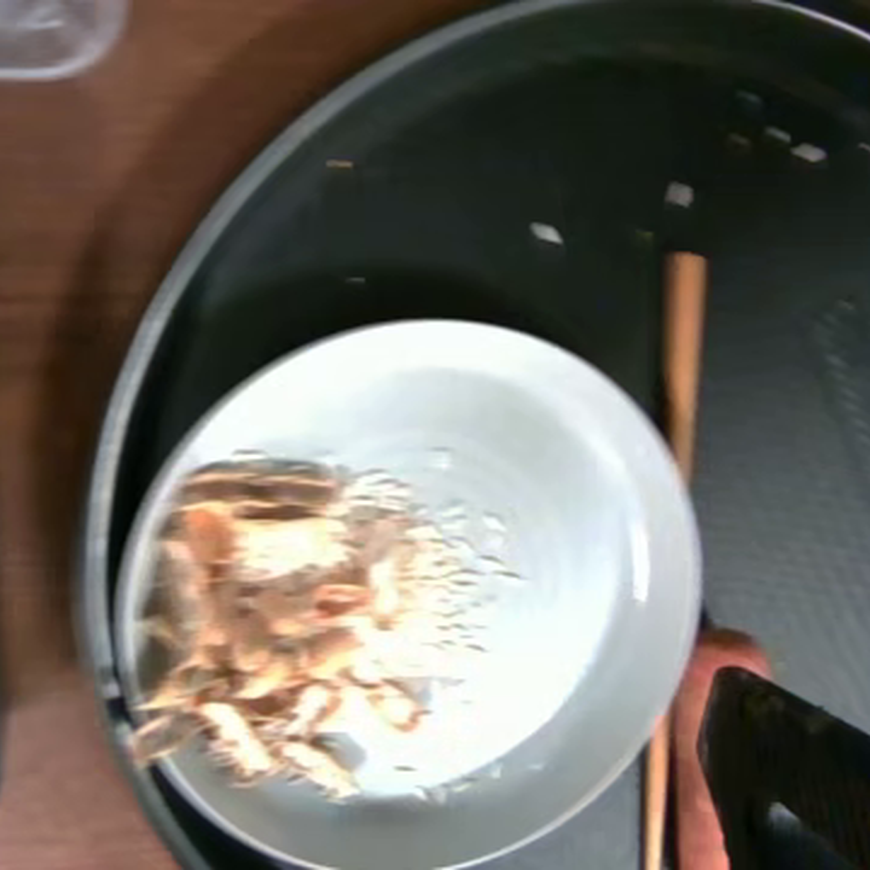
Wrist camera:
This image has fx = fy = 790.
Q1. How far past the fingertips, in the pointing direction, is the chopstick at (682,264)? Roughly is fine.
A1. 7 inches.

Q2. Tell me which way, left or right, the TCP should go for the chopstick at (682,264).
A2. Right.

